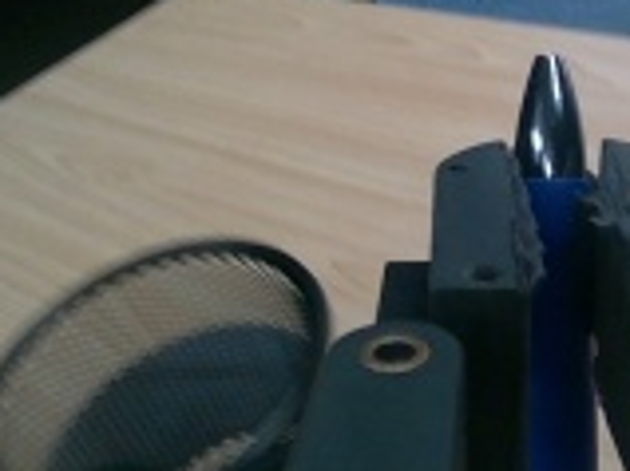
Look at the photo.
| depth to point (192,306) | 0.257 meters |
| point (560,104) or point (231,294) nearer camera | point (560,104) |
| lens-to-point (358,104) distance | 0.476 meters |
| depth of point (128,393) | 0.251 meters |
| spatial distance point (128,393) to point (192,306) | 0.028 meters |
| point-to-point distance point (21,259)–point (231,294) | 0.235 meters |
| sensor-to-point (13,239) distance | 0.472 meters |
